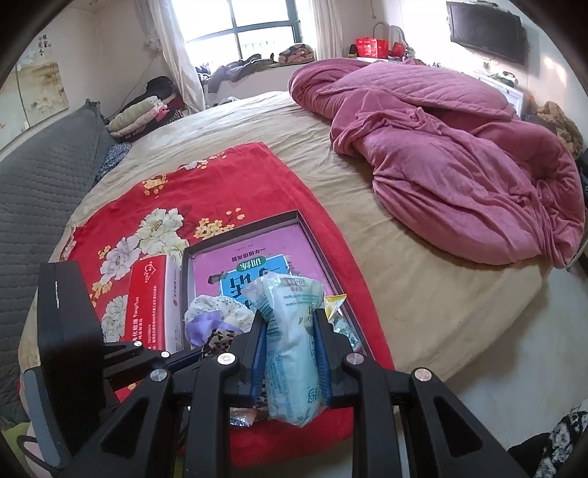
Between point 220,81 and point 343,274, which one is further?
point 220,81

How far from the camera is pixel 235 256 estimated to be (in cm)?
38.9

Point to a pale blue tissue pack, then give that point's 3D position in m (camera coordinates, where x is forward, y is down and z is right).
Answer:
(290, 349), at (0.092, 0.040, 0.000)

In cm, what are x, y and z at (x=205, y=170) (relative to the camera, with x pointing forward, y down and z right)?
(61.6, -26.4, -26.1)

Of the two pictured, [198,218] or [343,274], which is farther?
[198,218]

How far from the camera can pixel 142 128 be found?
4.474 ft

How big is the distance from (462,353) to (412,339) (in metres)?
0.110

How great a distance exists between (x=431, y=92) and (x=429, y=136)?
0.993ft

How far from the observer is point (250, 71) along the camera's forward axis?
201.8 cm

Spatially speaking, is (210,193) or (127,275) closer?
(127,275)

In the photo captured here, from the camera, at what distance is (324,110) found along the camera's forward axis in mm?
734

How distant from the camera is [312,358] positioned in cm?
9.5

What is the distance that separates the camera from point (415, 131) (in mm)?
352

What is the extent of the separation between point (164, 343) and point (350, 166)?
565 millimetres

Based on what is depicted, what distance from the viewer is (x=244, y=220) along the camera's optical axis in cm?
45.5

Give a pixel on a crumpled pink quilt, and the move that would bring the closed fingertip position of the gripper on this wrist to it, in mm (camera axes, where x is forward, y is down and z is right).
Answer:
(441, 147), offset (183, -240, 276)

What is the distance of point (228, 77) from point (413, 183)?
2811 mm

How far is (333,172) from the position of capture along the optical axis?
541mm

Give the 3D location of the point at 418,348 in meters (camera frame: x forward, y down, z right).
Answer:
(0.254, 0.124, 0.172)
